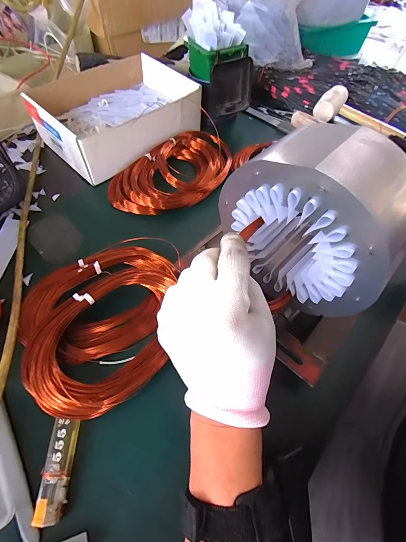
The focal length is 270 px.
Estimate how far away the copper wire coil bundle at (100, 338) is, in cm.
30.9
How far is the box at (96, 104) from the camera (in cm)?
47.6
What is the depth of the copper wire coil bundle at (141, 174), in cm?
43.5
